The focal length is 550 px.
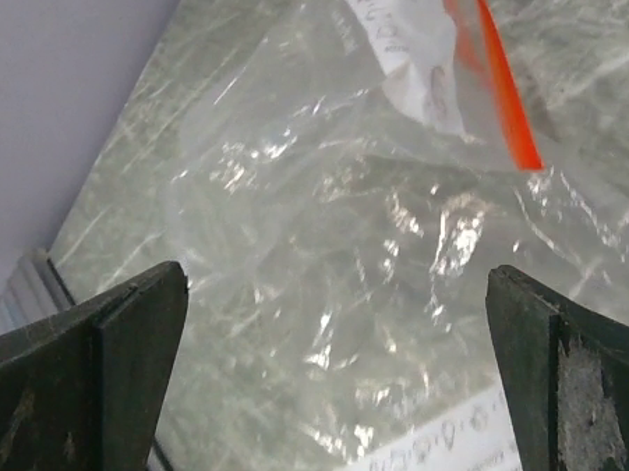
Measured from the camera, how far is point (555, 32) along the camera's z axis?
0.319m

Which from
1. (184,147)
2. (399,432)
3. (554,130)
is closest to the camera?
(554,130)

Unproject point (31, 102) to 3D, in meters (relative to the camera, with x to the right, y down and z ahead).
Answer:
(-0.296, -0.140, 0.588)

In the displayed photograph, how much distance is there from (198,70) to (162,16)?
12.6cm

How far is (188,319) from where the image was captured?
479 mm

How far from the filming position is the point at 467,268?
329 mm

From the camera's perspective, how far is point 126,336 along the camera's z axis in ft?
0.375

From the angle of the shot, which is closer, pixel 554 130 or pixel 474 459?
pixel 474 459

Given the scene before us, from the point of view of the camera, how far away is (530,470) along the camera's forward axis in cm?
11.2

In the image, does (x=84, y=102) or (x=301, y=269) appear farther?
(x=84, y=102)

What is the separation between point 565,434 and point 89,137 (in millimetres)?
646

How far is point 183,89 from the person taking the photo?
55.2 centimetres

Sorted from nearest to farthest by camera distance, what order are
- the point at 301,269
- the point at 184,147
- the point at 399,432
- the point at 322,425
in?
the point at 399,432 < the point at 322,425 < the point at 301,269 < the point at 184,147

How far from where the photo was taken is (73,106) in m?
0.616

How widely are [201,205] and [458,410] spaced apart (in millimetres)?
299

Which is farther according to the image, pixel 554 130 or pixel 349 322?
pixel 349 322

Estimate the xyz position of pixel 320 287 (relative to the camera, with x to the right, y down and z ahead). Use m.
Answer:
(0.005, 0.037, 0.396)

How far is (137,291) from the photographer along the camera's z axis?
0.397 feet

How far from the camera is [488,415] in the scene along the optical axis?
0.926 ft

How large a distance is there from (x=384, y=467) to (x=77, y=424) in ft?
0.778

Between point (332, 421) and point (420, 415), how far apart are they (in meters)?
0.066

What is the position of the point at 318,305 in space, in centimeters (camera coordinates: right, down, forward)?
(0.3, 5.0, 39.4)

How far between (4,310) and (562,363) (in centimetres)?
72.2
